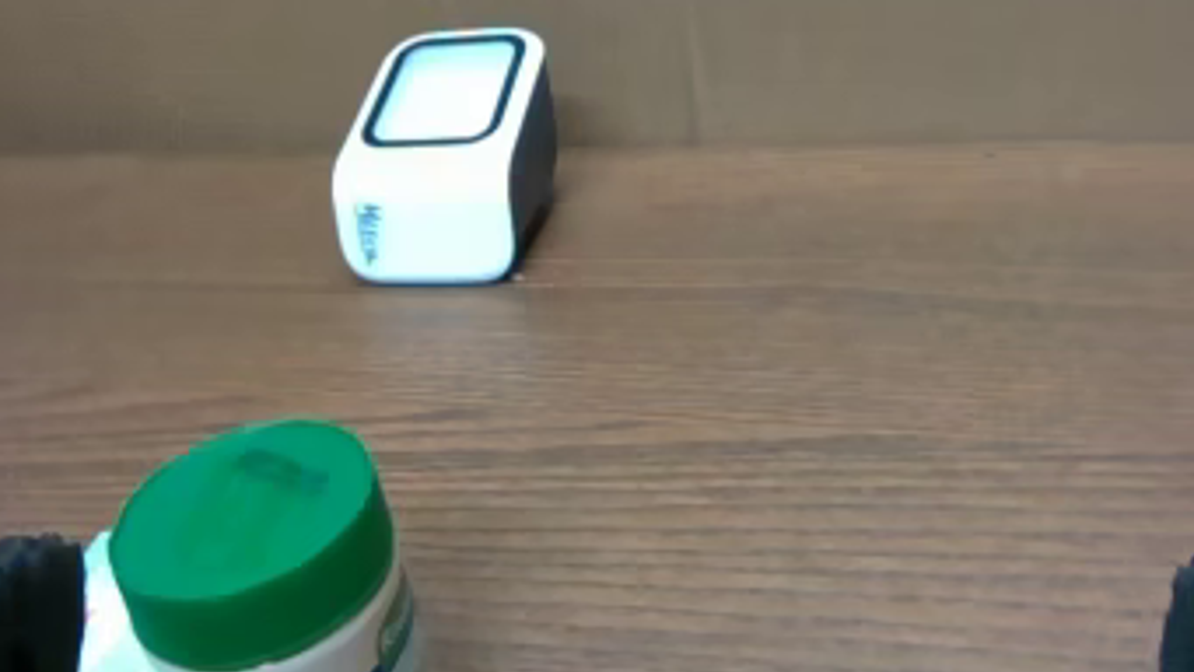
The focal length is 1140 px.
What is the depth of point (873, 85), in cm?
61.2
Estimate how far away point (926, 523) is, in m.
0.358
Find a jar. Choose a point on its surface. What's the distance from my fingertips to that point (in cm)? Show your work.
Where the fingertips would meet: pixel (624, 601), depth: about 9.5 cm
Jar: pixel (253, 544), depth: about 26.7 cm
Forward = object depth - fingertip depth = 26.7 - 9.5 = 17.2 cm
Right of the fingertips: about -8.8 cm
Down from the fingertips: about 5.0 cm
Total distance = sqrt(forward^2 + right^2 + down^2) = sqrt(17.2^2 + (-8.8)^2 + 5.0^2) = 20.0 cm
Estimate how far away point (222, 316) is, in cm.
54.5
